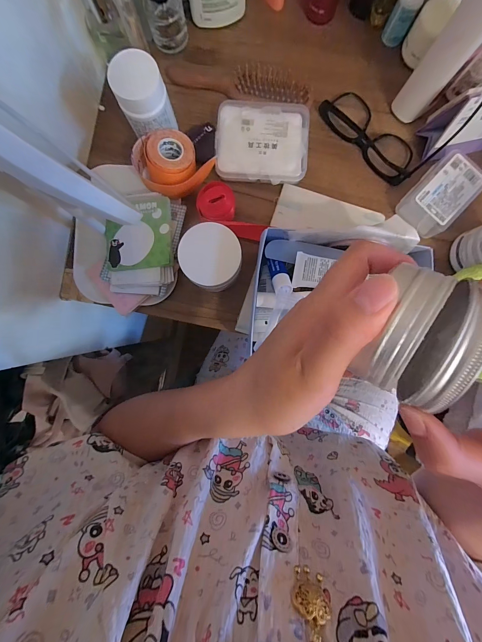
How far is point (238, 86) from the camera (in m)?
0.32
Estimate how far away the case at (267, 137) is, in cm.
33.9
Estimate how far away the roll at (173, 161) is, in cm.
32.5
